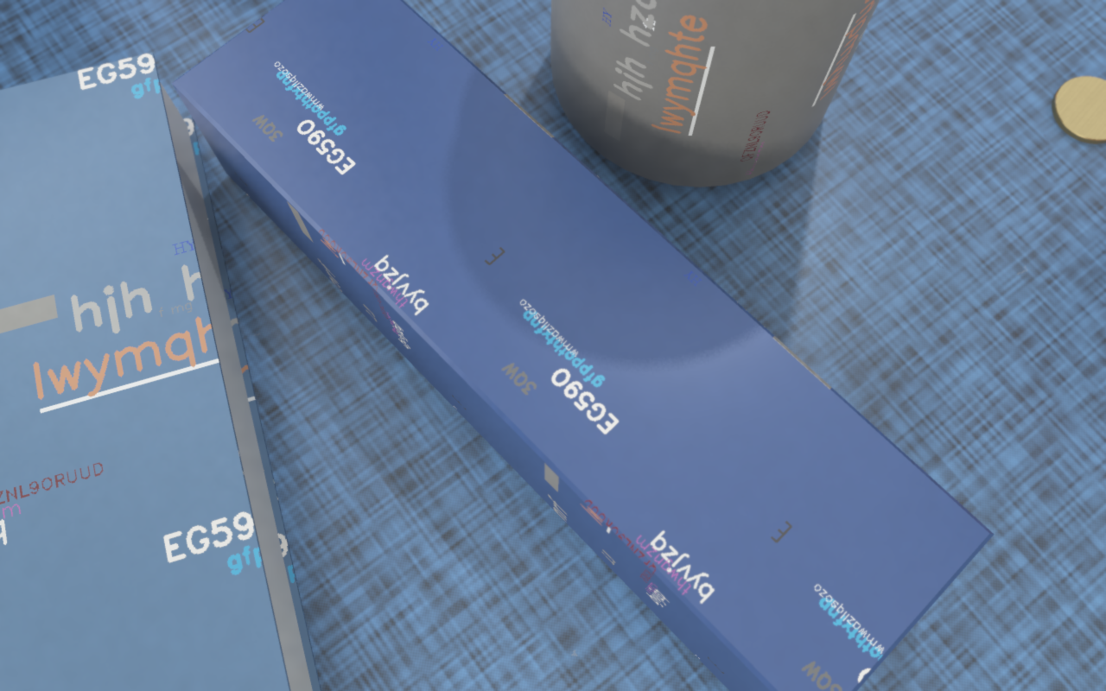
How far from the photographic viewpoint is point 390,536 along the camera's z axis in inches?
8.30

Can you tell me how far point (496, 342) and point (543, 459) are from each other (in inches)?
0.93

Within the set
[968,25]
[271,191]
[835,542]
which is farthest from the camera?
[968,25]

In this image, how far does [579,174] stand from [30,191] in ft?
0.37

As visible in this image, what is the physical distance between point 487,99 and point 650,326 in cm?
5.8

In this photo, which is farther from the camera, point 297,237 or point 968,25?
point 968,25

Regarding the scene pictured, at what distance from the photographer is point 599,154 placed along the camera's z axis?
0.792ft

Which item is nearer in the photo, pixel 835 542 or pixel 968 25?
pixel 835 542

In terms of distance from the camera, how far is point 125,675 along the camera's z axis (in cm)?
17.6

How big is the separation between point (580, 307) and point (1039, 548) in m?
0.11

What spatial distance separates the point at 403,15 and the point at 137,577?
12.2cm

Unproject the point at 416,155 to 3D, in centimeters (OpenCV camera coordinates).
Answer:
(-2.7, -3.7, 19.7)

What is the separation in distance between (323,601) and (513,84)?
0.13m

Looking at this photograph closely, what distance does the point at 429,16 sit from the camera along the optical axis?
25.4 centimetres

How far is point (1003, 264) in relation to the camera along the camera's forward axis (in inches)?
9.16

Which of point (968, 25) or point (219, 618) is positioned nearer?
point (219, 618)

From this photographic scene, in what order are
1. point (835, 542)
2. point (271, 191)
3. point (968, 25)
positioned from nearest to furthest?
1. point (835, 542)
2. point (271, 191)
3. point (968, 25)

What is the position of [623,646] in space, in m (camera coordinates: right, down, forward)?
(0.014, 0.061, 0.204)

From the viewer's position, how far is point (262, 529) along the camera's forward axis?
7.76 inches

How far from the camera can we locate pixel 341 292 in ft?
0.75

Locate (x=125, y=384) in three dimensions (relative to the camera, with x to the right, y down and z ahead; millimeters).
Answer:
(-82, 8, 193)

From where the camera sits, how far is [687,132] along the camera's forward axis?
8.28 inches

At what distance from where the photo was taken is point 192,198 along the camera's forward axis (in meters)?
0.22
